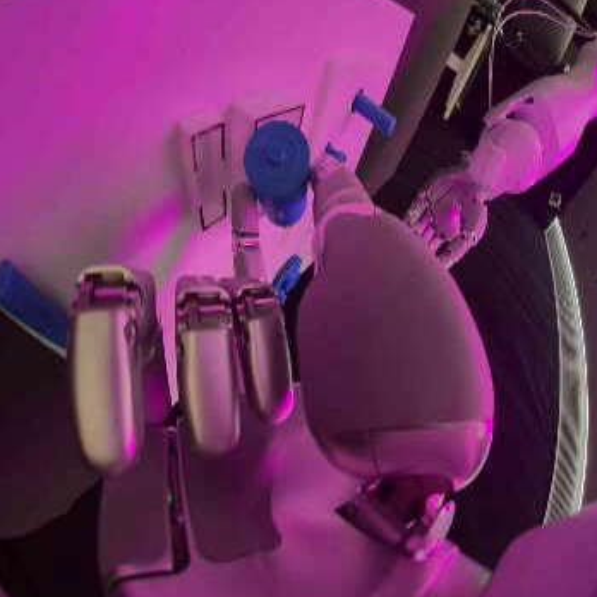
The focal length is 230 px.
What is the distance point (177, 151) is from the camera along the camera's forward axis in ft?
0.320

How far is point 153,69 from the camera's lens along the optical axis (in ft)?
0.205

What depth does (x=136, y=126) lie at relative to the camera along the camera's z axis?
72 millimetres

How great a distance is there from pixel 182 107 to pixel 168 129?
0.011 metres

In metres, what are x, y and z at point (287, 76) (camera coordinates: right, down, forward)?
(-0.007, -0.111, 0.116)

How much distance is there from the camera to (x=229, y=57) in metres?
0.083

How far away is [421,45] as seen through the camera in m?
0.232

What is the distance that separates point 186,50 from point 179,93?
0.054ft

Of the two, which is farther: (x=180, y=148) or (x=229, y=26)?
(x=180, y=148)

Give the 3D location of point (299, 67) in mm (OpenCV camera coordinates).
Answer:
(1, -119, 118)

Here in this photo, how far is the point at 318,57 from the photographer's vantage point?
122mm

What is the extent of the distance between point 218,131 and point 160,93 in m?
0.032

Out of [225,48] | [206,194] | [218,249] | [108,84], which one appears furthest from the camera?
[218,249]

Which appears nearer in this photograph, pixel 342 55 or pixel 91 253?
pixel 91 253

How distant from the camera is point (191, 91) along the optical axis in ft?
0.268

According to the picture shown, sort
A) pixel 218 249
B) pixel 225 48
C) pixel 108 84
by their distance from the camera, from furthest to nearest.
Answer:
pixel 218 249 → pixel 225 48 → pixel 108 84

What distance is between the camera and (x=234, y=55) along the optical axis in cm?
8.4

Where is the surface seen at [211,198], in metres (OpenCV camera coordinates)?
(-0.051, -0.046, 0.123)

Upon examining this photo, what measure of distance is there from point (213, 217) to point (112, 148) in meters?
0.071

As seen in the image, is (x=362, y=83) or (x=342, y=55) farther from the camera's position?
(x=362, y=83)

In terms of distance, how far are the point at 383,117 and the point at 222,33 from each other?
15.4cm

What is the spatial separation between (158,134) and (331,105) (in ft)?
0.470

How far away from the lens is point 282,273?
0.334m
